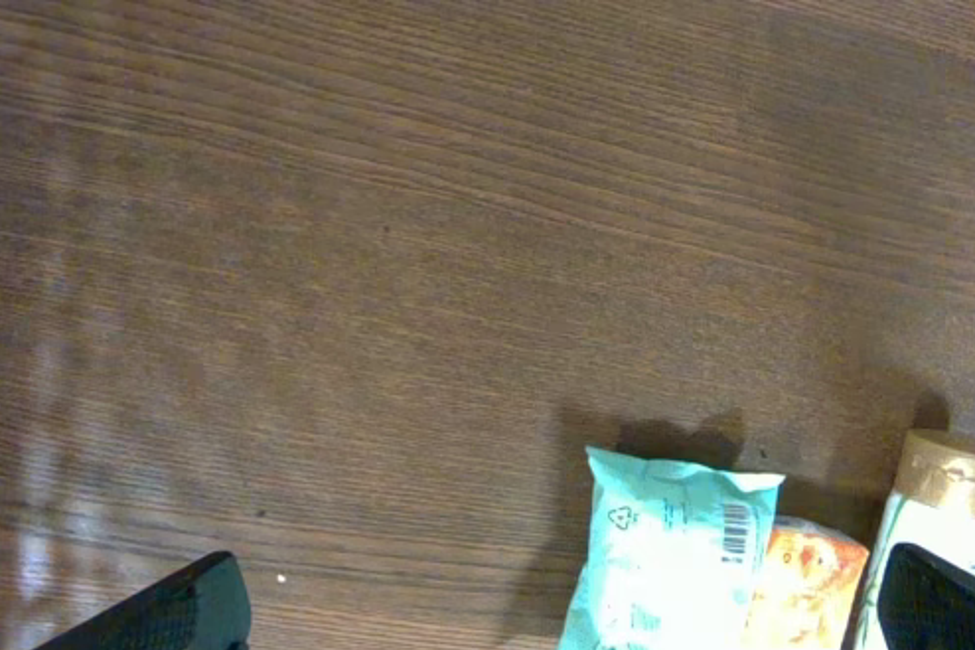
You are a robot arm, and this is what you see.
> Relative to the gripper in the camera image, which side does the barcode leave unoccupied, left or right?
left
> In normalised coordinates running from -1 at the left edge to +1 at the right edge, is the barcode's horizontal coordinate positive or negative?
positive
